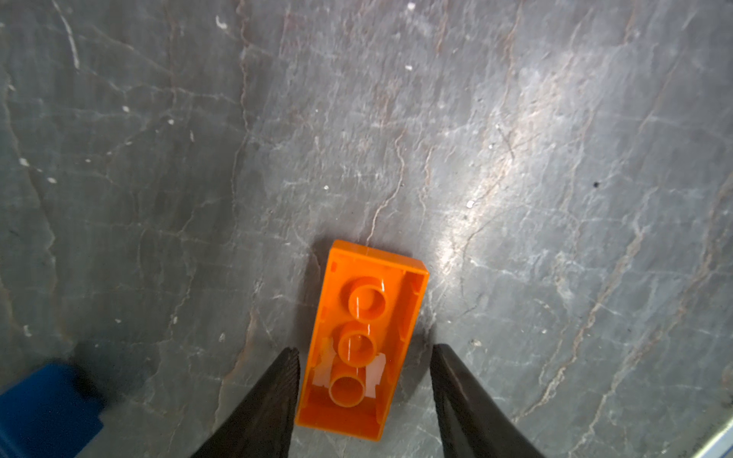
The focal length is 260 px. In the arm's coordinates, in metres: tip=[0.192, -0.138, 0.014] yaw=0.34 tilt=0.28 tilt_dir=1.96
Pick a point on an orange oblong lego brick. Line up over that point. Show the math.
Orange oblong lego brick: pixel (362, 337)
Where the gripper would land: (366, 364)
Gap right in the picture ~ -0.001 m
Gap up in the picture ~ 0.013 m
Picture right, in the arm's axes = (cos(yaw), sin(yaw)) = (cos(0.34), sin(0.34)) = (0.943, 0.333)
Picture up, in the arm's axes = (-sin(yaw), cos(yaw)) = (-0.333, 0.943)
Move = gap right * picture right + gap up * picture up = -0.001 * (0.943, 0.333) + 0.013 * (-0.333, 0.943) = (-0.005, 0.012) m
Goal = tip + move = (0.192, -0.138) + (-0.005, 0.012) = (0.187, -0.126) m
Length of the move = sqrt((-0.005)**2 + 0.012**2) = 0.013 m
Lined up already (within 0.02 m)? 0.013 < 0.02, so yes
